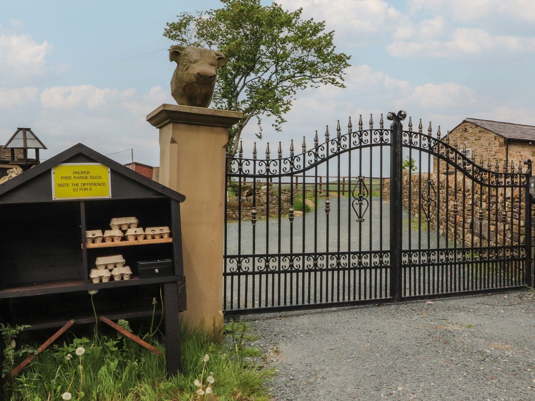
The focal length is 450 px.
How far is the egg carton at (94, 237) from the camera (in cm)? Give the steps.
Edge pixels: (85, 236), (103, 236)
Physical size ≈ 12.3 cm
Size in pixels = 103 - 85 = 18 px
Depth = focal length × physical size / size in pixels = 450 × 12.3 / 18 = 307.5 cm
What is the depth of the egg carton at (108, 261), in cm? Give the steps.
Edge pixels: (95, 264), (125, 261)
Physical size ≈ 21.6 cm
Size in pixels = √((125 - 95)² + (264 - 261)²) = 30 px
Depth = focal length × physical size / size in pixels = 450 × 21.6 / 30 = 324.0 cm
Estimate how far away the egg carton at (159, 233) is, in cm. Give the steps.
Edge pixels: (144, 233), (170, 231)
Physical size ≈ 19.5 cm
Size in pixels = √((170 - 144)² + (233 - 231)²) = 26 px
Depth = focal length × physical size / size in pixels = 450 × 19.5 / 26 = 337.5 cm
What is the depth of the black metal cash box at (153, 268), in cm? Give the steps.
Edge pixels: (137, 270), (173, 267)
Physical size ≈ 26.5 cm
Size in pixels = √((173 - 137)² + (270 - 267)²) = 36 px
Depth = focal length × physical size / size in pixels = 450 × 26.5 / 36 = 331.2 cm
